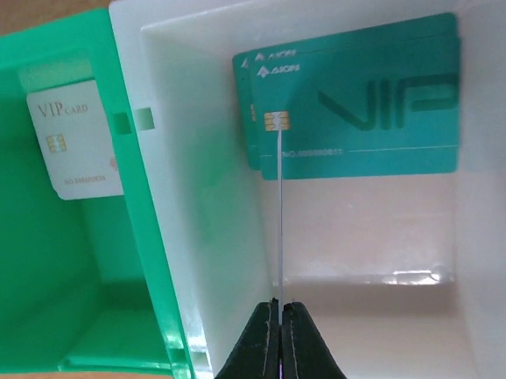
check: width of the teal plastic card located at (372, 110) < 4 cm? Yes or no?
no

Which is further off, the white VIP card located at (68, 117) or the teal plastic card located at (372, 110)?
white VIP card

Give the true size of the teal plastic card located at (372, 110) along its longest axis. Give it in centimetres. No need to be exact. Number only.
8

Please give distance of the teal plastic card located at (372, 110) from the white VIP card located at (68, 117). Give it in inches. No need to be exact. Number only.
6

